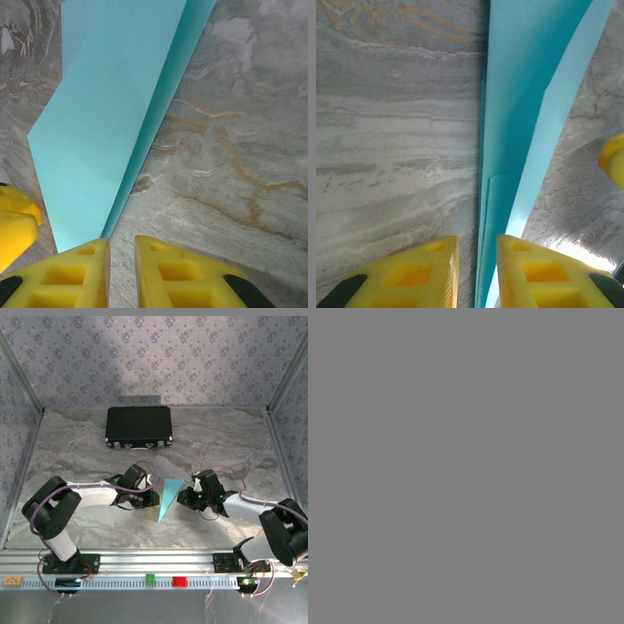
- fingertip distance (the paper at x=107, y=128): 54 mm
